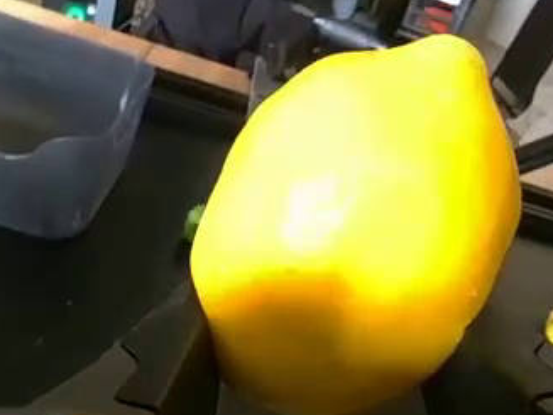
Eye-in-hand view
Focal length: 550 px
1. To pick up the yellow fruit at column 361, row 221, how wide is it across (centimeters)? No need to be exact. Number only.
5
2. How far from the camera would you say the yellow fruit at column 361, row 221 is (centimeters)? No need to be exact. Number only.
7
